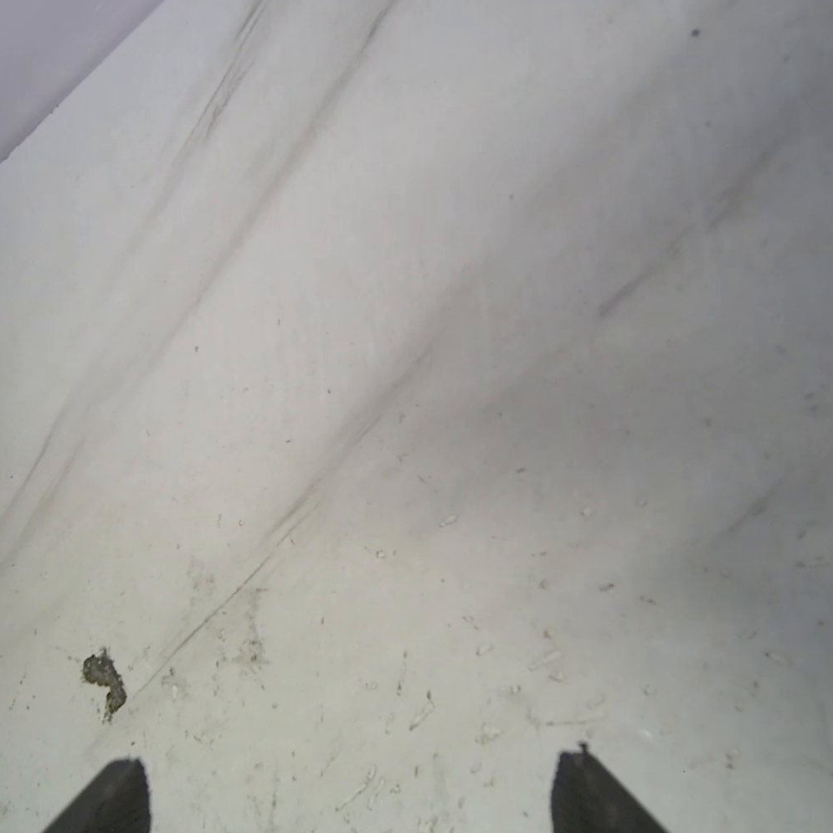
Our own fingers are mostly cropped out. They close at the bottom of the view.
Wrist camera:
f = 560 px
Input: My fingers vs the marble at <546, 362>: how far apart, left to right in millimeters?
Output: 50mm to the right
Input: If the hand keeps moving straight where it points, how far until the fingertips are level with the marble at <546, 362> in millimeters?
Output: approximately 77mm
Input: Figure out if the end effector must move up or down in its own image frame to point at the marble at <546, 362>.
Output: up
